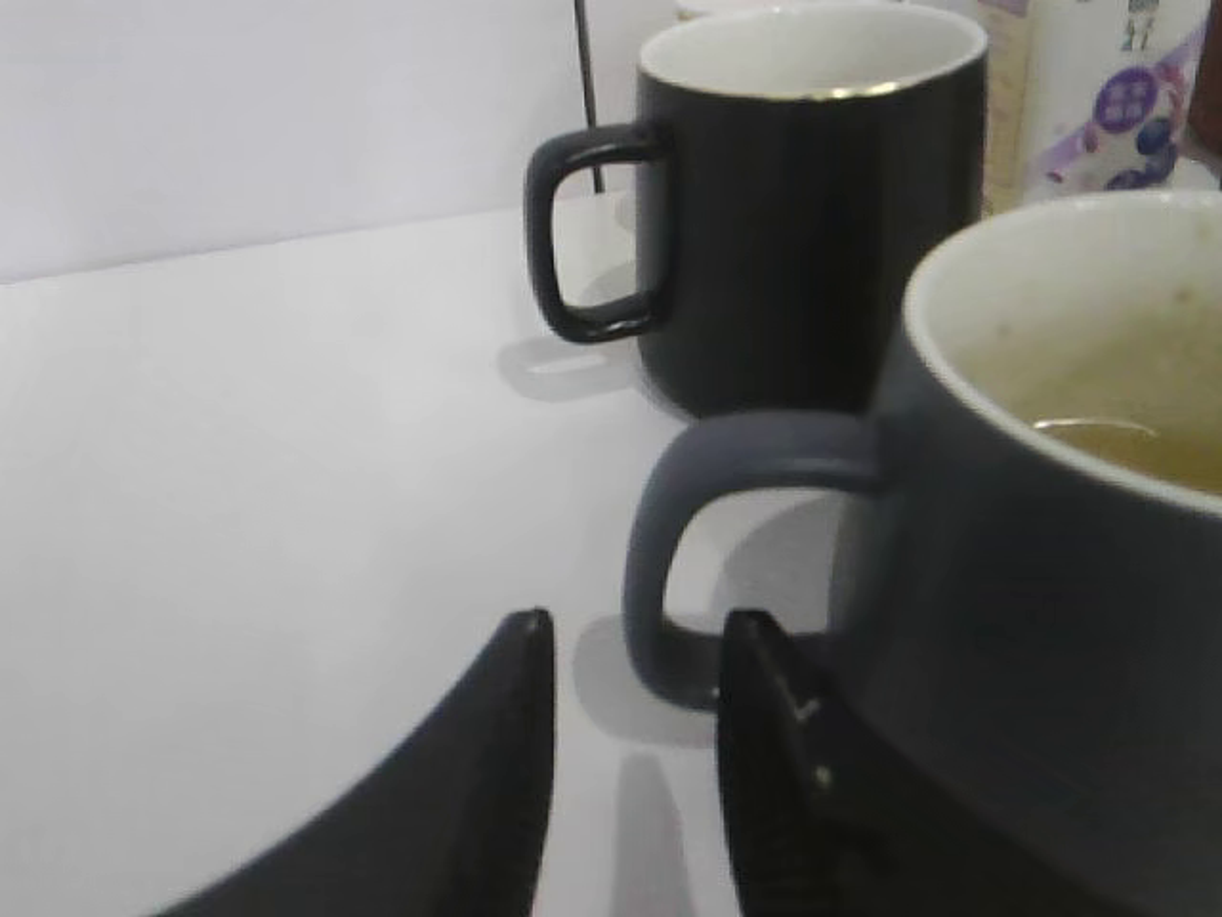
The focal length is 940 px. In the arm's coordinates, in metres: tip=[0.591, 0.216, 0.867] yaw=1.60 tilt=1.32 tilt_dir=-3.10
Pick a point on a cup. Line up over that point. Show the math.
Cup: at (804, 142)
Spot straight below the gripper: (644, 892)
Gap right in the image ~ 0.039 m
Gap up in the image ~ 0.118 m
Image right, in the arm's axes = (cos(yaw), sin(yaw)) = (cos(1.60), sin(1.60)) = (-0.029, 1.000)
Image up, in the arm's axes = (-sin(yaw), cos(yaw)) = (-1.000, -0.029)
Move = gap right * image right + gap up * image up = 0.039 * (-0.029, 1.000) + 0.118 * (-1.000, -0.029) = (-0.119, 0.036) m
Target = tip + move = (0.591, 0.216) + (-0.119, 0.036) = (0.472, 0.252) m
Length of the move = sqrt((-0.119)**2 + 0.036**2) = 0.124 m
Lined up already (within 0.02 m)? 0.124 >= 0.02, so no
